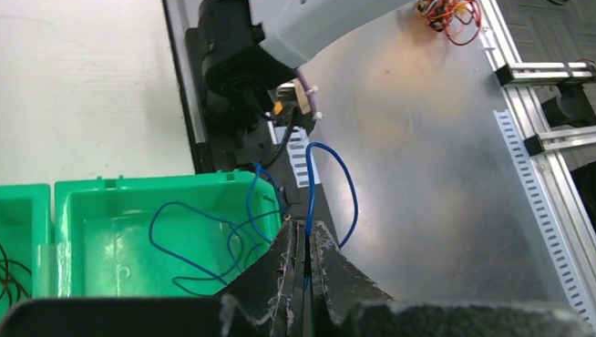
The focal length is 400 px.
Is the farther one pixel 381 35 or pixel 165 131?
pixel 381 35

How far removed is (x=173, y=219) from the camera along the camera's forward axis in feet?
1.21

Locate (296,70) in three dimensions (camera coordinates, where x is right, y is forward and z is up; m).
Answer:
(-0.001, 0.318, 0.078)

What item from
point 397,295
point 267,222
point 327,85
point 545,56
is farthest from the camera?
point 545,56

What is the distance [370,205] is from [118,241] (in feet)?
0.88

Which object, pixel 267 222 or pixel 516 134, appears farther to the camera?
pixel 516 134

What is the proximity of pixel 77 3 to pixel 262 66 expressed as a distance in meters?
0.24

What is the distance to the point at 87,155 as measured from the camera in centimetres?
36.4

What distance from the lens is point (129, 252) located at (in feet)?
1.14

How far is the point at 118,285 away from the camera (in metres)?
0.33

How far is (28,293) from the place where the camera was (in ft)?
1.01

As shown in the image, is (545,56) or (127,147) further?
(545,56)

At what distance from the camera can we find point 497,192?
1.809 feet

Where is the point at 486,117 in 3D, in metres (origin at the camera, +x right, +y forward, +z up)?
(0.289, 0.598, 0.078)

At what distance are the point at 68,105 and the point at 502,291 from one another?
0.54 m

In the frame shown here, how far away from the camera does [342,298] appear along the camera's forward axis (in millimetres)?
75

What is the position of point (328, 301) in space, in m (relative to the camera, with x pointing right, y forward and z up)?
(0.006, 0.073, -0.025)

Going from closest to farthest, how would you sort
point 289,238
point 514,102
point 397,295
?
point 289,238, point 397,295, point 514,102

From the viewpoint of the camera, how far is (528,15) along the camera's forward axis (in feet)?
7.66

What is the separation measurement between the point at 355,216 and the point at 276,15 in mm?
241

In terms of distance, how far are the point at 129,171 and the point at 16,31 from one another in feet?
0.55

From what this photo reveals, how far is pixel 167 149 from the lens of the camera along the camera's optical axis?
394mm

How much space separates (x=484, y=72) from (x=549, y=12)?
238.8cm
